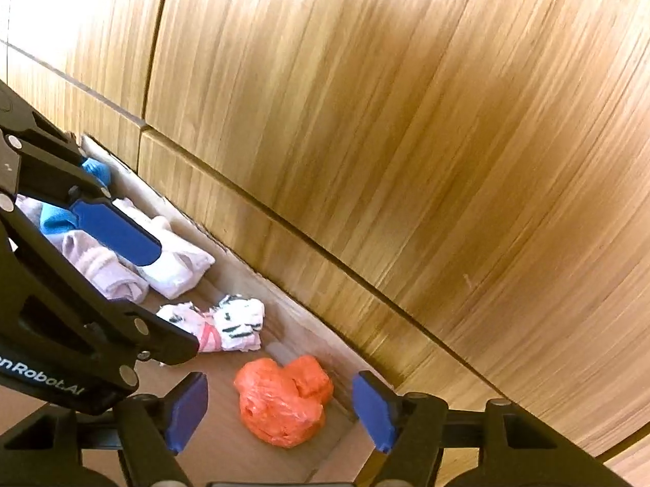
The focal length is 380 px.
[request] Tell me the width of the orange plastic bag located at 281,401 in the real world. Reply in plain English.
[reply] Looks like 4.8 centimeters.
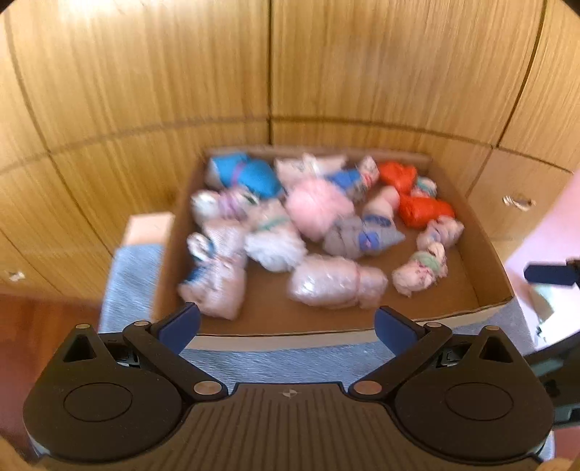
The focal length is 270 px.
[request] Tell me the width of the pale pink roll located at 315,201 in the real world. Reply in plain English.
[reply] Looks like 5.4 centimeters.
